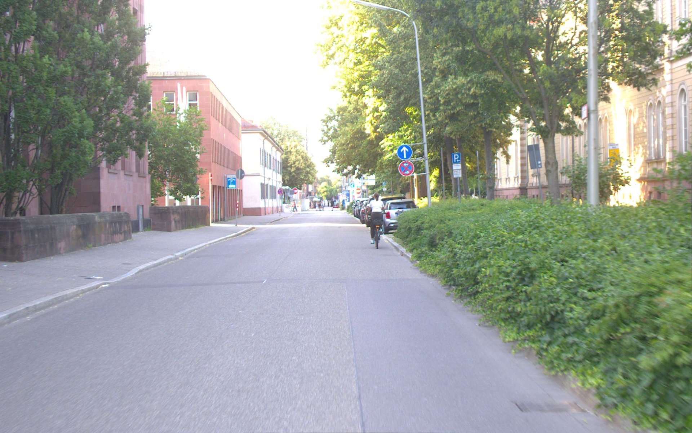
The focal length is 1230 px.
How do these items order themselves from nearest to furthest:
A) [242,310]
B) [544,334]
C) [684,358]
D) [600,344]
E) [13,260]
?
1. [684,358]
2. [600,344]
3. [544,334]
4. [242,310]
5. [13,260]

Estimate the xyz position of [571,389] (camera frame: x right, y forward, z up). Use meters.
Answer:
(1.91, 10.36, -1.48)

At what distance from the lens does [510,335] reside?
14.1m

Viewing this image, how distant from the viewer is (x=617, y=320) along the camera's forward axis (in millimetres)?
10368

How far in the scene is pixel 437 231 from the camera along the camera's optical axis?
3279cm

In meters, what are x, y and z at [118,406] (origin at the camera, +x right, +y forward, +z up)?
(-1.73, 9.50, -1.48)

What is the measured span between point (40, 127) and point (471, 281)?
16.2m

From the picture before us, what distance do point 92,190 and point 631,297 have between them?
35527 millimetres

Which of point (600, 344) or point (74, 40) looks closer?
point (600, 344)

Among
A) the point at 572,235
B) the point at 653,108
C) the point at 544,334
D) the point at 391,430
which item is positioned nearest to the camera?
the point at 391,430

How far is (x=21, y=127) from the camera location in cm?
3241

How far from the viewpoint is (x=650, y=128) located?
73.4 metres

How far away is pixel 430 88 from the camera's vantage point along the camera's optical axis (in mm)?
54562

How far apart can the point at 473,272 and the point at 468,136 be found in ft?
135

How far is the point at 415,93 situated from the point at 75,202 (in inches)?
862

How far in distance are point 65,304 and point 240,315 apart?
170 inches

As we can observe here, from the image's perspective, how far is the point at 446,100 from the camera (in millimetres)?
50556

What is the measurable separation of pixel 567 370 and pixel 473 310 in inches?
261

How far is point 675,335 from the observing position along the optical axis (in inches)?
318

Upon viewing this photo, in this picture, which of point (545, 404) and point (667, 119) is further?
point (667, 119)

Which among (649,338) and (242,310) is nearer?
(649,338)

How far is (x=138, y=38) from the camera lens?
3700 cm

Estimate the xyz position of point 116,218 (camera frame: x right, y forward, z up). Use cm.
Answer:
(-710, 3858, -19)
